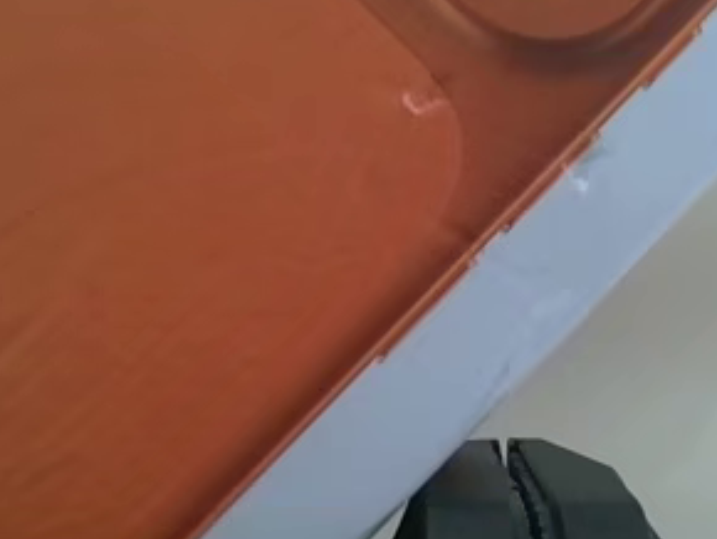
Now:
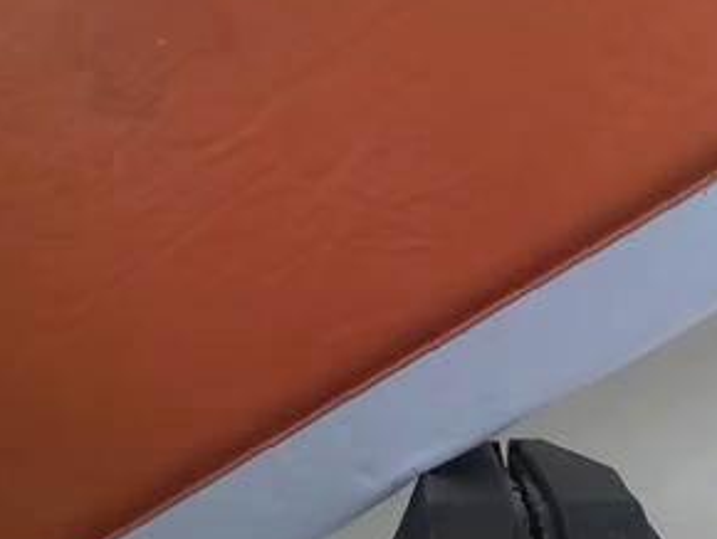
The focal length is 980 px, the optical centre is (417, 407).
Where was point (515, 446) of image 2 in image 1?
on the gripper
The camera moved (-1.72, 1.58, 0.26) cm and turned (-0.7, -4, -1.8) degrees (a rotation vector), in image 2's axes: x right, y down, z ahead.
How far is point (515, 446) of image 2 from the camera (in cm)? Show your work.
In image 1: it moves with the camera, so can't triangulate
Depth by eye: about 9.9 cm
